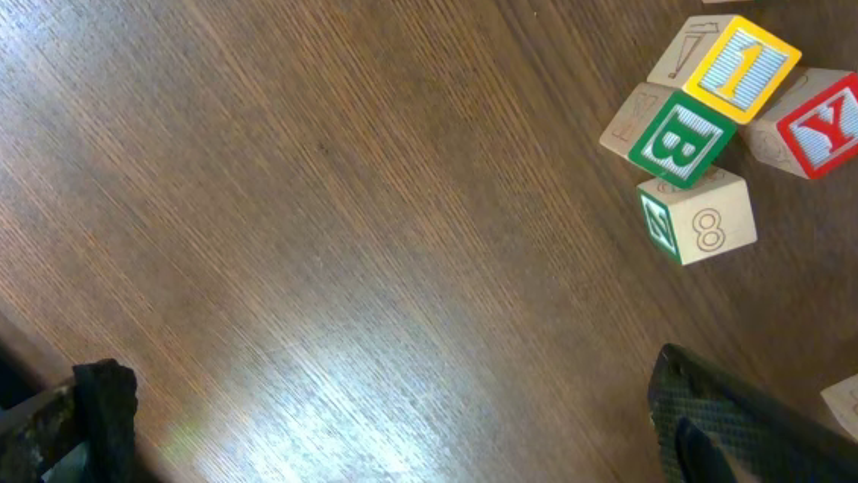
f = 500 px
Give the straight-line distance between the green block @ (685,138) and the tool tip. No need to be exact.
Answer:
163 mm
Figure out the distance from the fingertips to the pale wooden block @ (699,217). No need to be exact.
Answer:
169 mm
